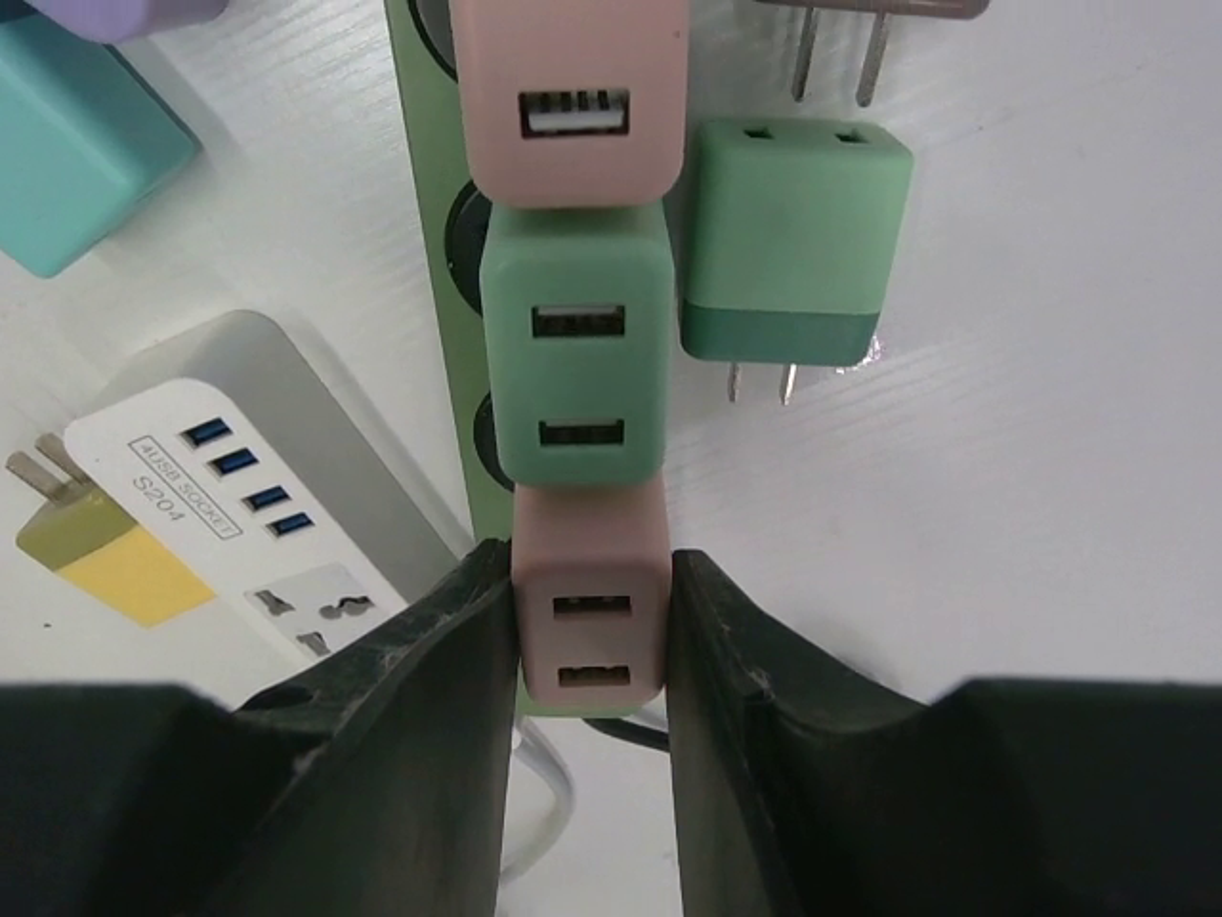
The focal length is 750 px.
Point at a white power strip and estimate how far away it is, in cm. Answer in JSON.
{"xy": [218, 438], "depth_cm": 17.3}
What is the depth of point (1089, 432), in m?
0.200
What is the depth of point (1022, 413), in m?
0.197
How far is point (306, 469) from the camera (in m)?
0.181
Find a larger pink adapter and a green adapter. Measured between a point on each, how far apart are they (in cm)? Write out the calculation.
Larger pink adapter: pixel (569, 85), depth ≈ 8.0 cm
Green adapter: pixel (575, 281), depth ≈ 9.4 cm
Gap in the image plane ≈ 1.8 cm
Depth gap = 9.4 − 8.0 = 1.4 cm
Total distance = √(gap in the image plane² + depth gap²) = √(1.8² + 1.4²) = 2.3 cm
